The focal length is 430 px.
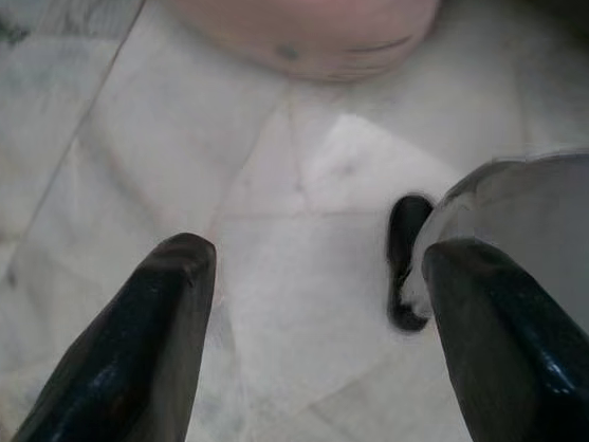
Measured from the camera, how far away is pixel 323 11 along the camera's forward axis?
0.384m

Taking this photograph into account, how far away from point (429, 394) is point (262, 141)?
429mm

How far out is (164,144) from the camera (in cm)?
64.2

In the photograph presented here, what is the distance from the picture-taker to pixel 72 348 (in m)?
0.061

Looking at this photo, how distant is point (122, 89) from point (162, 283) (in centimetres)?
66.4

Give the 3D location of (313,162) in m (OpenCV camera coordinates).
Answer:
(0.027, -0.084, 0.614)

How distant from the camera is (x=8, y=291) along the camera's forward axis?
684mm

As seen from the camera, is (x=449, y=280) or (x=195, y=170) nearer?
(x=449, y=280)

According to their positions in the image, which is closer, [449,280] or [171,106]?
[449,280]

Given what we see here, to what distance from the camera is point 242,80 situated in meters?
0.626

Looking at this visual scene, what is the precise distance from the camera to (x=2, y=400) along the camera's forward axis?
0.685 metres

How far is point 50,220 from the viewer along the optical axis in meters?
0.675

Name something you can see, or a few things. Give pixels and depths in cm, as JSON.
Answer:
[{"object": "marble floor", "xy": [299, 323], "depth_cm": 61.2}]

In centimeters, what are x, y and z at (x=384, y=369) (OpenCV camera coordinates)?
(12.6, 20.8, 59.6)

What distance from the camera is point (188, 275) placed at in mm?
76

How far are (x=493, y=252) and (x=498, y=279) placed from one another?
1.1cm

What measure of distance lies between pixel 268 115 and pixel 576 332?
0.591m
